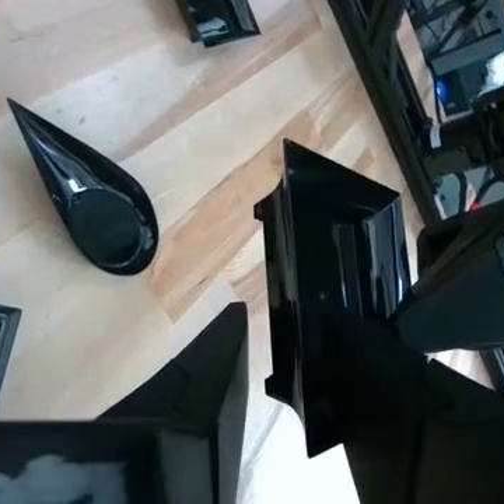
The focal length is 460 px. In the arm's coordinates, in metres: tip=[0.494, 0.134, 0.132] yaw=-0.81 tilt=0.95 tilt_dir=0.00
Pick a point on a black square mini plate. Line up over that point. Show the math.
Black square mini plate: at (333, 286)
Where the gripper would land: (295, 326)
Offset right in the image: about 0.008 m
Offset up in the image: about 0.011 m
Image right, in the arm's axes = (cos(yaw), sin(yaw)) = (cos(-0.81), sin(-0.81)) = (0.689, -0.724)
Image up, in the arm's axes = (-sin(yaw), cos(yaw)) = (0.724, 0.689)
Move = offset right * image right + offset up * image up = 0.008 * (0.689, -0.724) + 0.011 * (0.724, 0.689) = (0.013, 0.002) m
Goal = tip + move = (0.494, 0.134) + (0.013, 0.002) = (0.507, 0.136) m
Length of the move = sqrt(0.013^2 + 0.002^2) = 0.013 m
Lined up before moving (within 0.02 m)? 0.013 < 0.02, so yes
